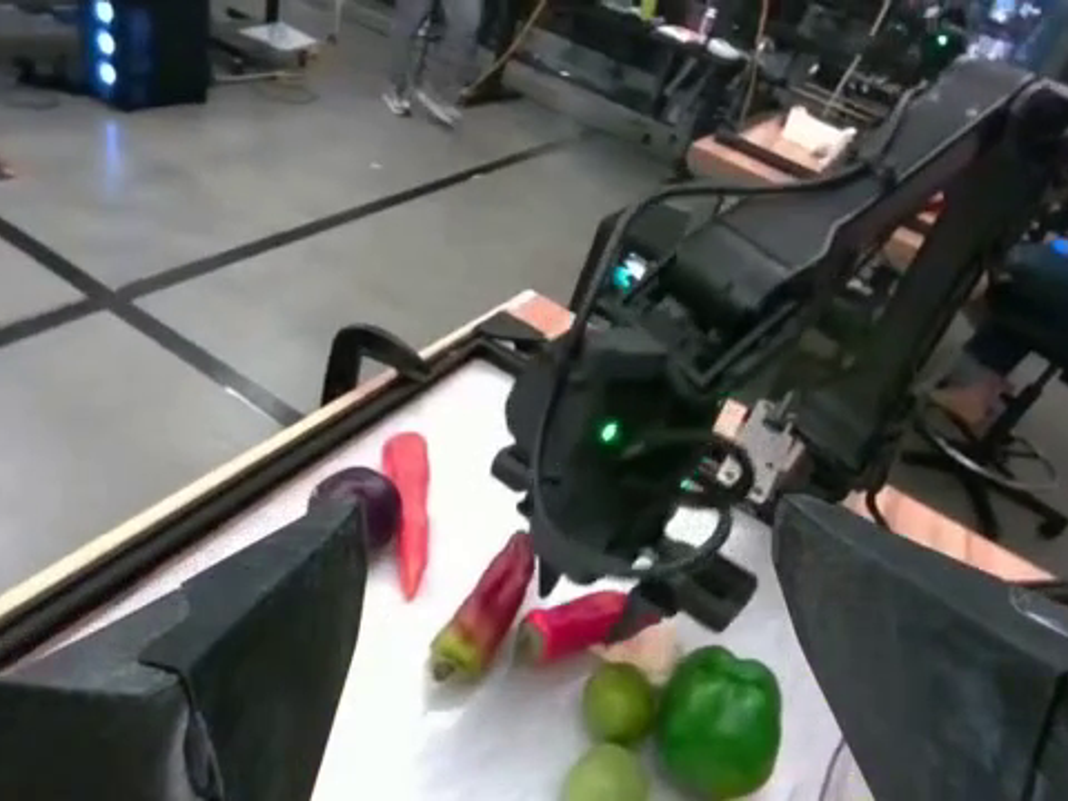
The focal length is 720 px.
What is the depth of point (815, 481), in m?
0.678
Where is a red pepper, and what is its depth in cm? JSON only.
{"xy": [406, 452], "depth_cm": 58.8}
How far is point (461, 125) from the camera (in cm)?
428.6
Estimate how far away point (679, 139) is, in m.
4.719
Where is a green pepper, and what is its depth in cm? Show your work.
Location: (717, 715)
Edges: (657, 722), (779, 722)
Span in pixels = 779 - 657 = 122 px
Actual span ≈ 7.2 cm
Depth = focal length * actual span / span in pixels = 720 * 7.2 / 122 = 42.5 cm
